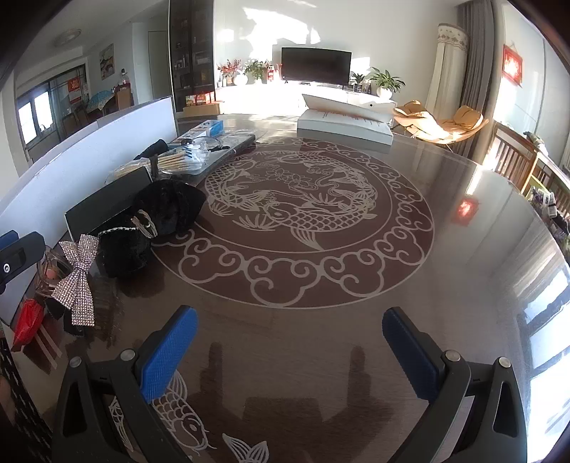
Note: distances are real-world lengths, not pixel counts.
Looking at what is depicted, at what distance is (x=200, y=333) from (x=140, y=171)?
0.16m

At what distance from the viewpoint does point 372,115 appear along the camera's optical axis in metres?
0.41

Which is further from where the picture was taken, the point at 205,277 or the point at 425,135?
the point at 425,135

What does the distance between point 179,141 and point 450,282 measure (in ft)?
1.36

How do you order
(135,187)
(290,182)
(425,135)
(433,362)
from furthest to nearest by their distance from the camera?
(425,135), (290,182), (135,187), (433,362)

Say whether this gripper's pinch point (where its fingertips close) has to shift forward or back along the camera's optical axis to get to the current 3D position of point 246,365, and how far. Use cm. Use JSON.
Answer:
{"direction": "back", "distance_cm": 1.9}

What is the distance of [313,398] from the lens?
98mm

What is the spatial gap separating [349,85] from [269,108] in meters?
1.14

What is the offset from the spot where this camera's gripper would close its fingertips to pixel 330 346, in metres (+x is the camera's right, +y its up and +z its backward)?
(0.024, -0.025, 0.009)

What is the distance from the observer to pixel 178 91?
2.59m

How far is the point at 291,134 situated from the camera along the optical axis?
1.244 feet

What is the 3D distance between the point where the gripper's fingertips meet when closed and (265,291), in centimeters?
2.4

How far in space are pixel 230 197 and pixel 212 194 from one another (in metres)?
0.02

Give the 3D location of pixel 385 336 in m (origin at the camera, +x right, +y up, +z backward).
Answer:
(0.052, -0.049, -0.101)

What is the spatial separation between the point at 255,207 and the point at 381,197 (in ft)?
0.47

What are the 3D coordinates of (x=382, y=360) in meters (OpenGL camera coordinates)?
(0.058, -0.072, -0.112)

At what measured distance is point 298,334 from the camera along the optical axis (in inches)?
4.94

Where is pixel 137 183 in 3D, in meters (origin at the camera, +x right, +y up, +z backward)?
(-0.144, 0.058, -0.166)

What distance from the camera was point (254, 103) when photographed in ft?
8.23

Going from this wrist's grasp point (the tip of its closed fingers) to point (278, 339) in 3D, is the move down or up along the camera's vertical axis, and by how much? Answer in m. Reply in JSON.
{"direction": "down", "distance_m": 0.021}

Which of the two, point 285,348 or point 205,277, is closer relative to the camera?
point 285,348

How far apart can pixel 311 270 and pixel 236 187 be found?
0.14 meters

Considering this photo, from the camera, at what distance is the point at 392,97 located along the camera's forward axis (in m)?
2.13

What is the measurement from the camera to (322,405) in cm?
9.4

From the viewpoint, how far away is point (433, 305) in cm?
13.7

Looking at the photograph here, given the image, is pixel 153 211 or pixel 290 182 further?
pixel 290 182

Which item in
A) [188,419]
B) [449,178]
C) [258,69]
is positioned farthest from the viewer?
[258,69]
